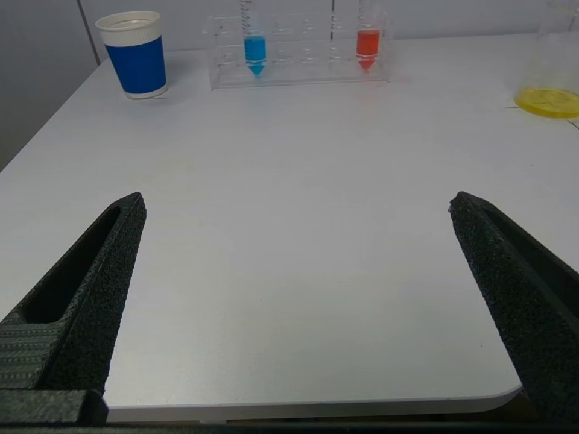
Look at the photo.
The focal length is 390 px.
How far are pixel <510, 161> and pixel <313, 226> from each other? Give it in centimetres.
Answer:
21.2
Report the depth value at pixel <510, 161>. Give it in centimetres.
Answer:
38.1
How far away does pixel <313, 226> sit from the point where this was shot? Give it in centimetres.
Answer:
31.4
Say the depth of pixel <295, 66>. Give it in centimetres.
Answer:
53.9
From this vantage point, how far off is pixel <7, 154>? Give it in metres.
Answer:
0.816
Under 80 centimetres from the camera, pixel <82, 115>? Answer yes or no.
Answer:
Yes
